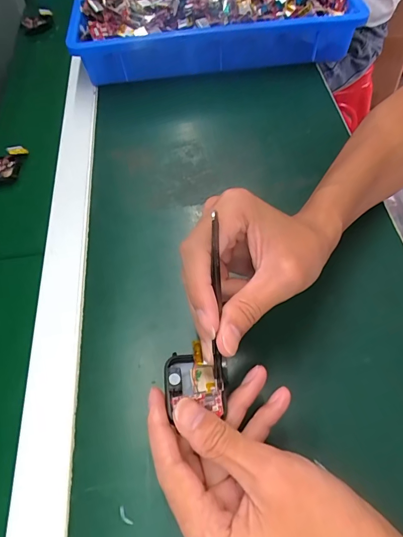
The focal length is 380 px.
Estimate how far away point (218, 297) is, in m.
0.224
